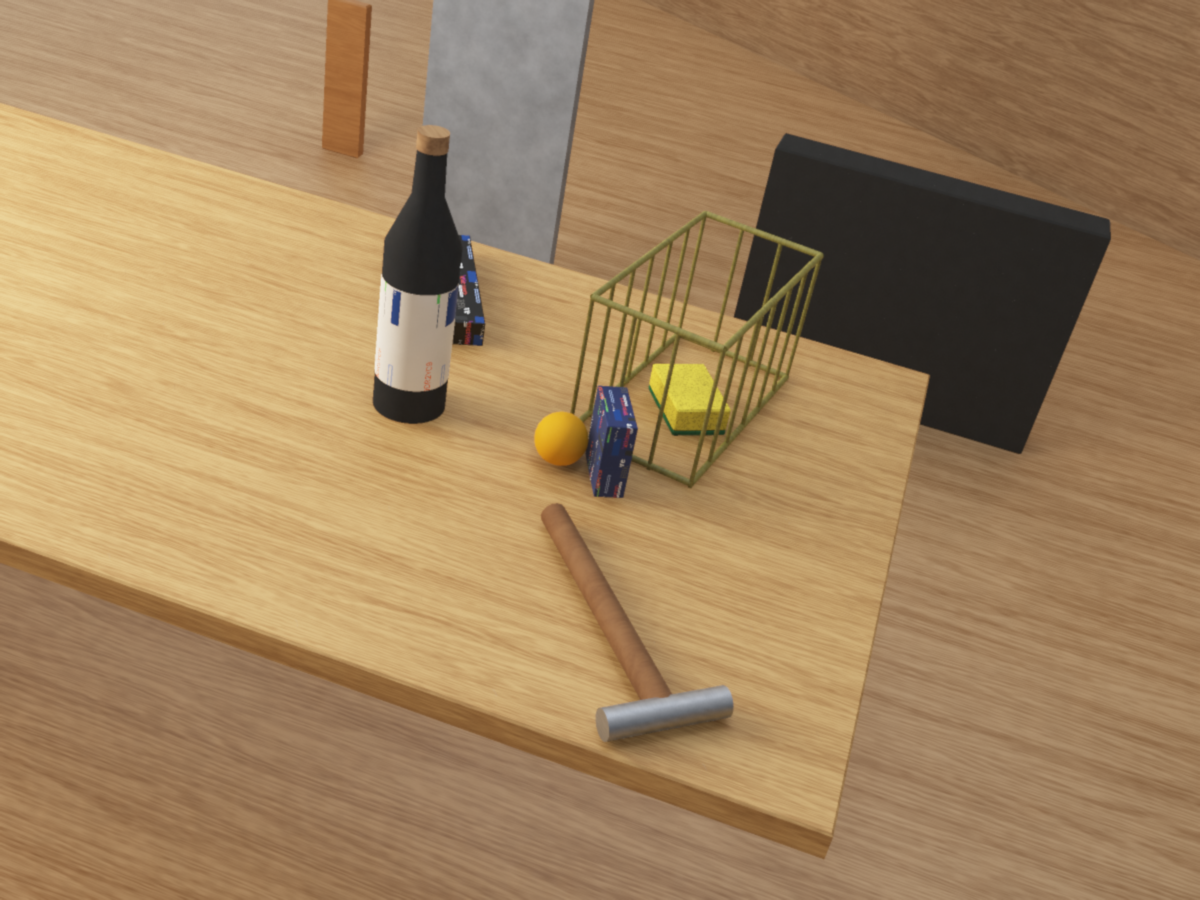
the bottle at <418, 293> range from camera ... 1.25 metres
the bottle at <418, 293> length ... 0.31 metres
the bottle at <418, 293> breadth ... 0.07 metres
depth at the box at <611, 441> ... 1.25 metres
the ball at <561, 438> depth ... 1.28 metres
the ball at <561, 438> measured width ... 0.05 metres
